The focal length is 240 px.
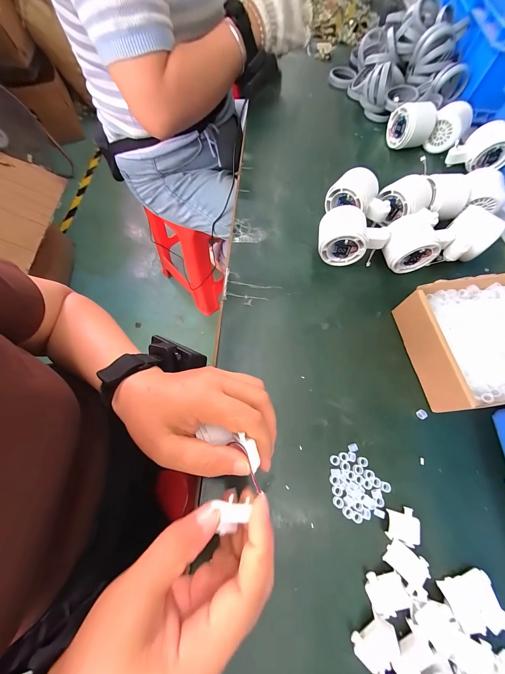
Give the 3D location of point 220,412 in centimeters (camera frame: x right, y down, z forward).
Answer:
(-2.3, 5.4, 17.3)

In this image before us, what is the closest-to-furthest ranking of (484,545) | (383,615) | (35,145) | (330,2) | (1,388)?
(1,388)
(383,615)
(484,545)
(330,2)
(35,145)

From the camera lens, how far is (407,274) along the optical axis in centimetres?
33.2

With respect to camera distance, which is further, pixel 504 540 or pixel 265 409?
pixel 504 540

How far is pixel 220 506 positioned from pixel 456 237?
0.395 m

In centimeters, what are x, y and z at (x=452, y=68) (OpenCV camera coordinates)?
(35.5, -47.5, 42.7)

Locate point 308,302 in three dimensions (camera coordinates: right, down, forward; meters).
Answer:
(0.074, -0.045, 0.315)

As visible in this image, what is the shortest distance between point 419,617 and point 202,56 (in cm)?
71.4

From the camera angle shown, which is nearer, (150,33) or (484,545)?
(484,545)

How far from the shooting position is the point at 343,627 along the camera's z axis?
0.646 feet

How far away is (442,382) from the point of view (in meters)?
0.257

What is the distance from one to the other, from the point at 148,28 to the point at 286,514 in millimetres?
604

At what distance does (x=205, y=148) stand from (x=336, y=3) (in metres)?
0.475

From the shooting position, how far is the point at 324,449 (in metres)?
0.248

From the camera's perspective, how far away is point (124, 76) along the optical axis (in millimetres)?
343

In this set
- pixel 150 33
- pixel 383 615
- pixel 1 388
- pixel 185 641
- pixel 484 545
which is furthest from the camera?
pixel 150 33

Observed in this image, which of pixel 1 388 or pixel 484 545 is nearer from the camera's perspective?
pixel 1 388

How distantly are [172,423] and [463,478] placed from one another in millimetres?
290

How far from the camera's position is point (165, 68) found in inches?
13.76

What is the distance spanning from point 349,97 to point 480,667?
2.655ft

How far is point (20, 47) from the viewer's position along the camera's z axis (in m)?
1.136

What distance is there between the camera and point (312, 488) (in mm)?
235

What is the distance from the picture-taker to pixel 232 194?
0.579m
